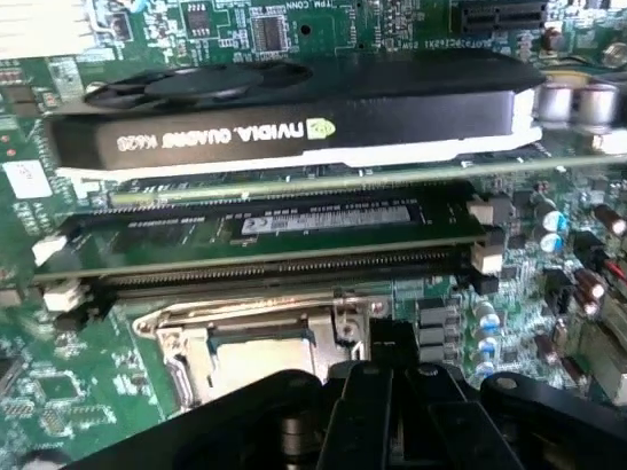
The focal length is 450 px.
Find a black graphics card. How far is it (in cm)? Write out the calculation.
Location: (361, 109)
Edge pixels: (47, 128), (532, 100)
Span in pixels = √((532 - 47)² + (128 - 100)²) = 486 px
Physical span ≈ 8.5 cm
Depth = focal length × physical span / span in pixels = 450 × 8.5 / 486 = 7.9 cm
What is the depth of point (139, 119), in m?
0.07
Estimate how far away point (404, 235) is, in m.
0.14
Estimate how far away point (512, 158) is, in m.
0.08
